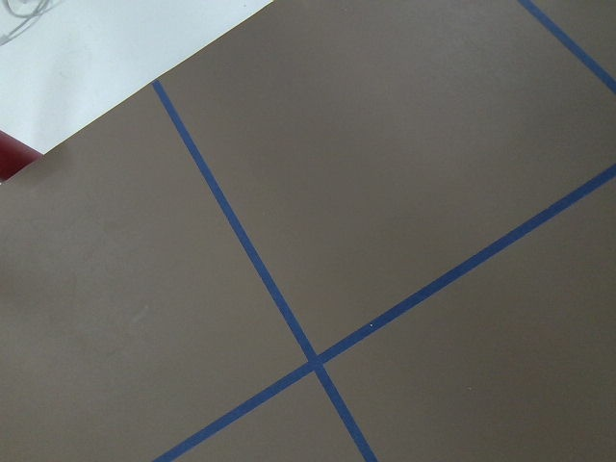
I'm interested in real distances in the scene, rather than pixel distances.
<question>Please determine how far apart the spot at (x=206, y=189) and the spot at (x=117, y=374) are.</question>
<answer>~21.9 cm</answer>
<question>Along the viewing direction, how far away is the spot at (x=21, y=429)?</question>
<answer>~47.6 cm</answer>
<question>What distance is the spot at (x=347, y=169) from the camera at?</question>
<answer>~47.8 cm</answer>
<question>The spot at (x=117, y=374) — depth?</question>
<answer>~47.0 cm</answer>
